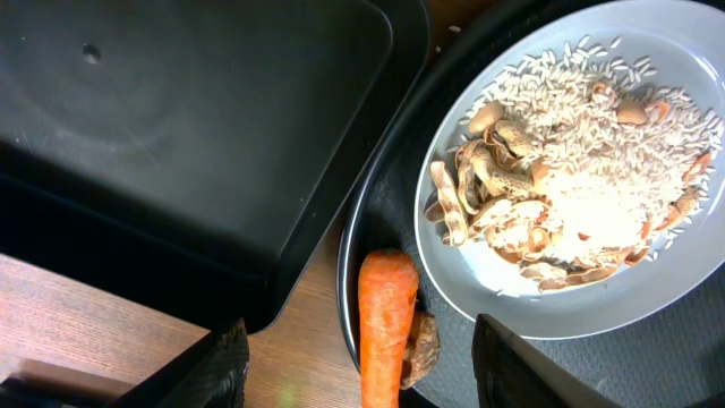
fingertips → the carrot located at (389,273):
10.1 centimetres.
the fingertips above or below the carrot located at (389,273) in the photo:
Below.
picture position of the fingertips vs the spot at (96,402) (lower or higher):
Higher.
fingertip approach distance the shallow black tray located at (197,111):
11.5 centimetres.
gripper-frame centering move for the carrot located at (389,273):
Right: 1.4 centimetres, down: 4.6 centimetres.
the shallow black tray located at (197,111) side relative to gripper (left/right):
Left.
